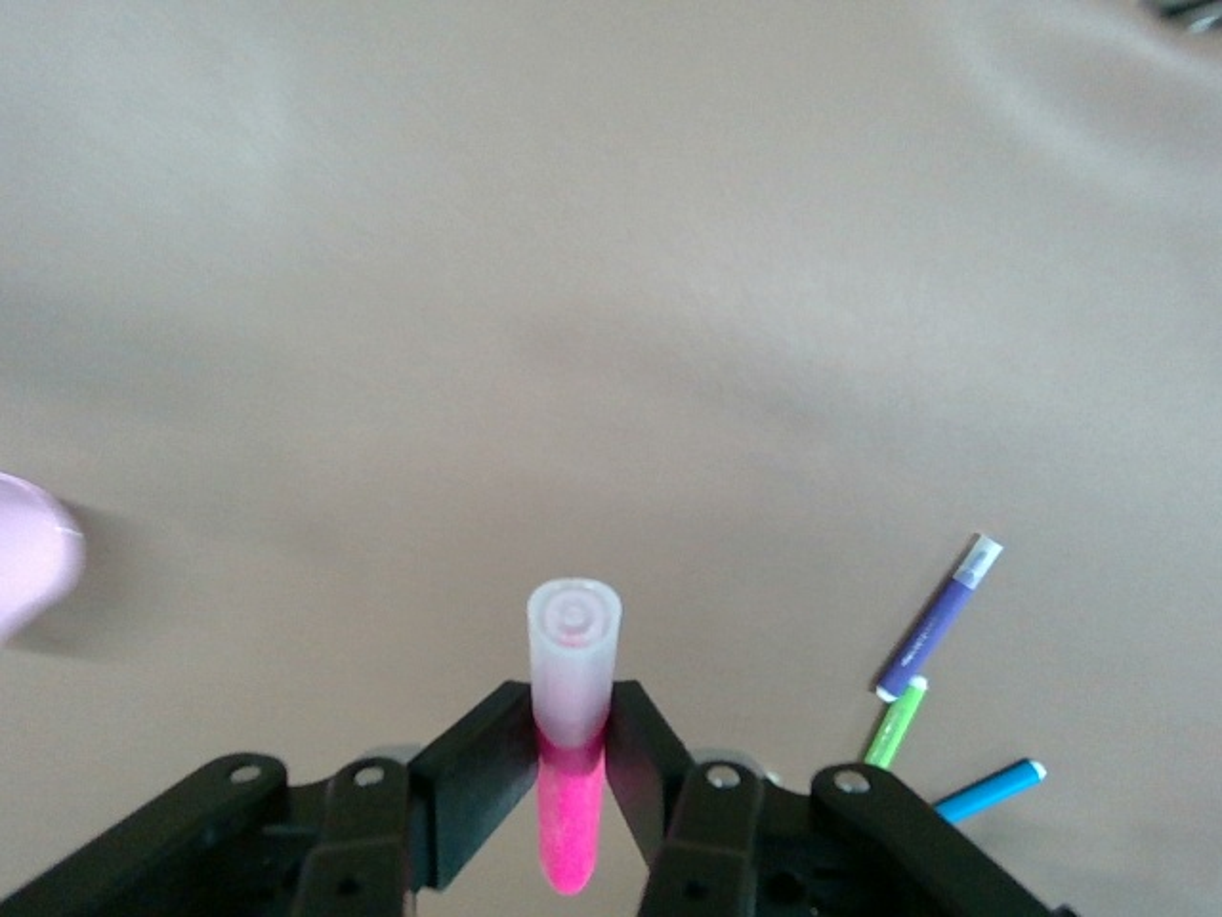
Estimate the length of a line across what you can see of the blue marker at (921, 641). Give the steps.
Physical span: about 12.9 cm
Endpoints: (884, 698), (990, 539)
Span in pixels = sqrt((990 - 884)^2 + (698 - 539)^2) = 191 px
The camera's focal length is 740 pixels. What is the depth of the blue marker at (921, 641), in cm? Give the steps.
Distance = focal length * physical span / span in pixels = 740 * 12.9 / 191 = 50.0 cm
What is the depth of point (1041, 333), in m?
0.450
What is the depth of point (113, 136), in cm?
34.0
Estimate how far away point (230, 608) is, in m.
0.417
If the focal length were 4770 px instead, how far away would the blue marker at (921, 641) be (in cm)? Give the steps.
Distance = focal length * physical span / span in pixels = 4770 * 12.9 / 191 = 322.2 cm
